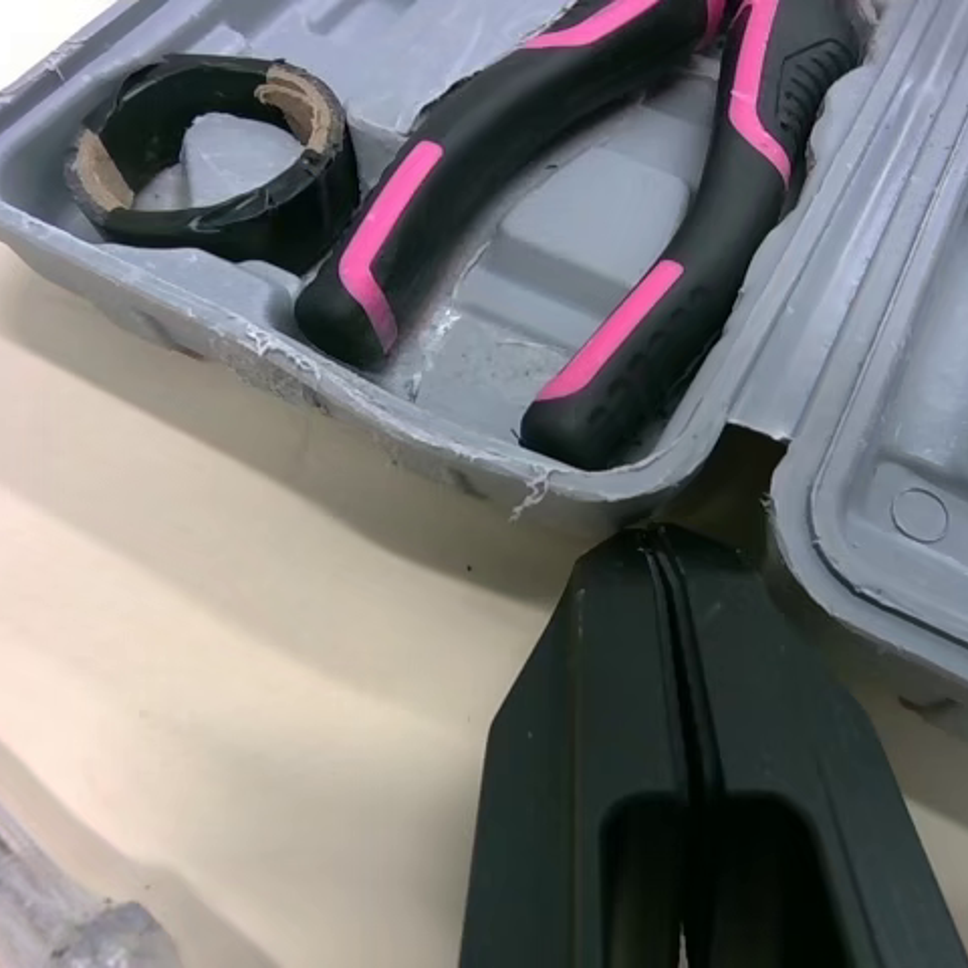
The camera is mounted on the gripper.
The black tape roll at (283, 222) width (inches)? around 1.6 in
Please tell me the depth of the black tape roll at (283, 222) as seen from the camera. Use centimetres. around 11.5 cm
